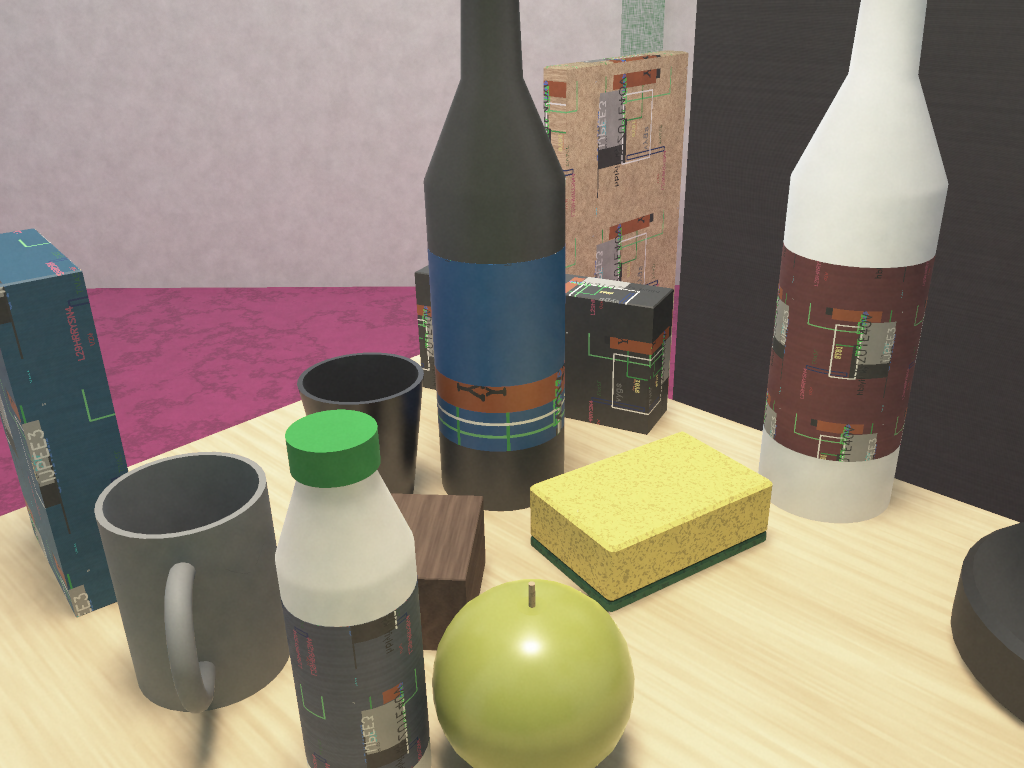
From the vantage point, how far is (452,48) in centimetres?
343.1

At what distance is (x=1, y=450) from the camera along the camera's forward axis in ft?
8.490

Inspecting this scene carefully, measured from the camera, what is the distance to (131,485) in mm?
398

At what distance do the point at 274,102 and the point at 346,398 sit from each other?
330.1 centimetres

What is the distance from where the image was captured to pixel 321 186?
3.676 m

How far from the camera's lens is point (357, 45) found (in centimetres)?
344.0

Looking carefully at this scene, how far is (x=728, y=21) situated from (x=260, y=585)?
73.3cm

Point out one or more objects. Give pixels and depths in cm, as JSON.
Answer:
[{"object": "box", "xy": [57, 411], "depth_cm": 40.8}, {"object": "sponge", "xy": [648, 518], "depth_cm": 44.8}]

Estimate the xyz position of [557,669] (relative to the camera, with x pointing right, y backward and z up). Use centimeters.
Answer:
(1.6, -31.7, -10.0)

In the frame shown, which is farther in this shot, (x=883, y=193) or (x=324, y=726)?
(x=883, y=193)

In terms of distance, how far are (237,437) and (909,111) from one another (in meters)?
0.453

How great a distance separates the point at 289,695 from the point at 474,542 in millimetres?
107

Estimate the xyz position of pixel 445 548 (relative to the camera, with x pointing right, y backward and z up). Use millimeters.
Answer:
(-31, -423, -77)

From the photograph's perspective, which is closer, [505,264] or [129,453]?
[505,264]

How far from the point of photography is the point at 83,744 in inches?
14.71

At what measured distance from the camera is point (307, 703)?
1.057ft

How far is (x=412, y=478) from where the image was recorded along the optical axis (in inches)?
21.09

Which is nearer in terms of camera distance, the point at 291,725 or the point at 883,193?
the point at 291,725
